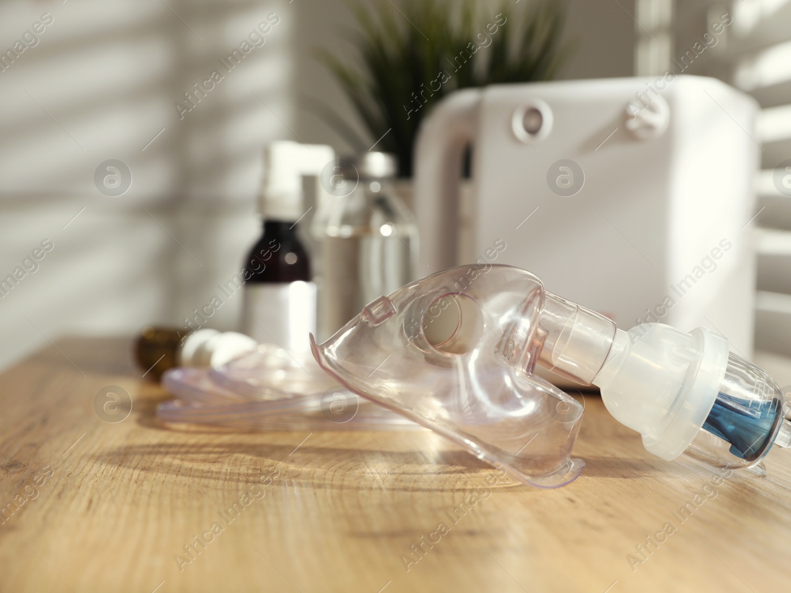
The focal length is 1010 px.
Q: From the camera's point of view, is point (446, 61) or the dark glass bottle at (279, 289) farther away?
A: Point (446, 61) is the farther one.
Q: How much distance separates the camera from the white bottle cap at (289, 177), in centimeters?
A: It's 59.2 centimeters away.
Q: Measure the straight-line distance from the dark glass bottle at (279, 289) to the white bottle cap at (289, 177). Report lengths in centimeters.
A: It comes to 6.8 centimeters.
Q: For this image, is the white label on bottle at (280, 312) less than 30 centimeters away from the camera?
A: No.
